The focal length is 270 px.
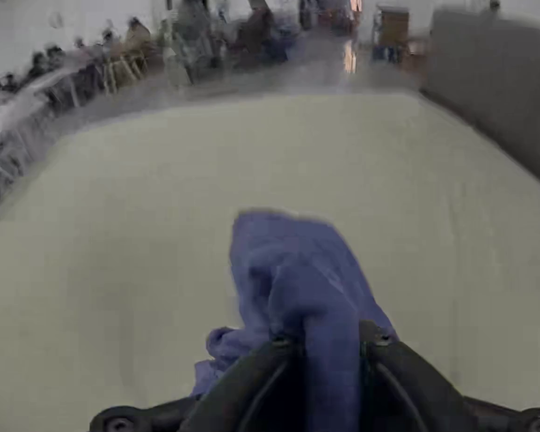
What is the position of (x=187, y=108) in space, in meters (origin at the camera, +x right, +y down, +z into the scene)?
(-0.393, -0.478, 1.131)

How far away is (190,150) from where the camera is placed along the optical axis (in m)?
0.809

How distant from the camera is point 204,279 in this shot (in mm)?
451

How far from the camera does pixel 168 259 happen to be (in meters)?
0.491

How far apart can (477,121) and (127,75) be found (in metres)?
4.945

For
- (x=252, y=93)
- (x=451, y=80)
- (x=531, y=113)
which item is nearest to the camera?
(x=531, y=113)

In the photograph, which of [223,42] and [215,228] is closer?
[215,228]

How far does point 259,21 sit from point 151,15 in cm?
379.9

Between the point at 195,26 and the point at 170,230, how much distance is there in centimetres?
335.9

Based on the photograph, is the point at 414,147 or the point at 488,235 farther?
the point at 414,147

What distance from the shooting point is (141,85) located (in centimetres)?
375.8

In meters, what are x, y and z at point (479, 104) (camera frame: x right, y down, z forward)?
(0.812, -0.455, 0.764)

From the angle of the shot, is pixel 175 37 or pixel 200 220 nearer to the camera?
pixel 200 220

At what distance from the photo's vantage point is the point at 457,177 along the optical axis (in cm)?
59.7

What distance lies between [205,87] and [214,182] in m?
3.061

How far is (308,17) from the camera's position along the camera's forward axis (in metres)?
5.454

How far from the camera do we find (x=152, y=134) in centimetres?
95.3

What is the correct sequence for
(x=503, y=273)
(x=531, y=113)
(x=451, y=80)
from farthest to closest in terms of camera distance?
(x=451, y=80)
(x=531, y=113)
(x=503, y=273)

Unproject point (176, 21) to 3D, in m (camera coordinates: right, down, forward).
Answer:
(-1.325, -2.383, 2.698)

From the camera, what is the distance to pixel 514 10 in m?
3.182

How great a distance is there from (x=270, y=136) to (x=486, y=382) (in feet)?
2.736

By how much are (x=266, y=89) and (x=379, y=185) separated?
2692 mm

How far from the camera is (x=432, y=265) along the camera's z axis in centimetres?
41.2
